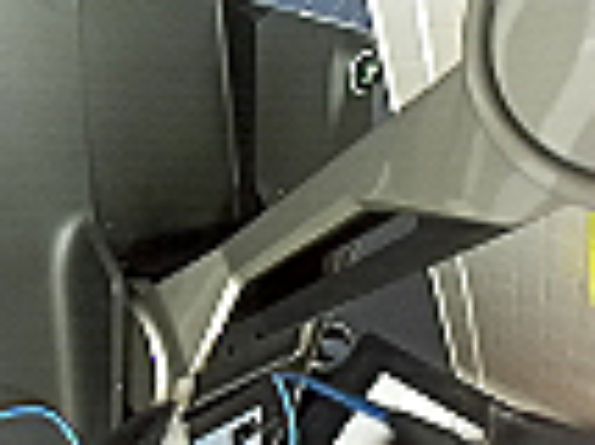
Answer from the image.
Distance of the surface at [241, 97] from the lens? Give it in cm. 54.0
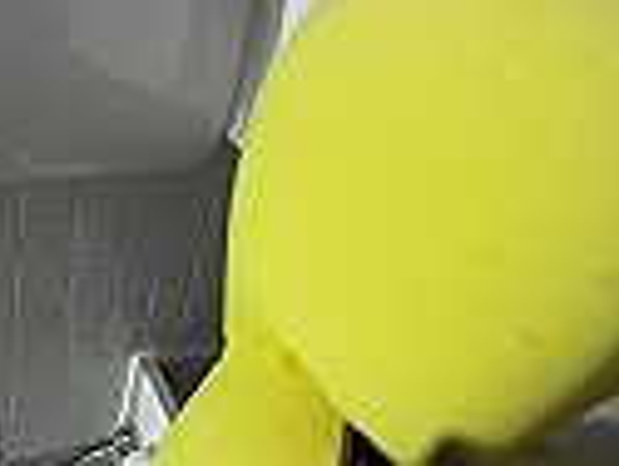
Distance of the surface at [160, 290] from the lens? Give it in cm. 91.0
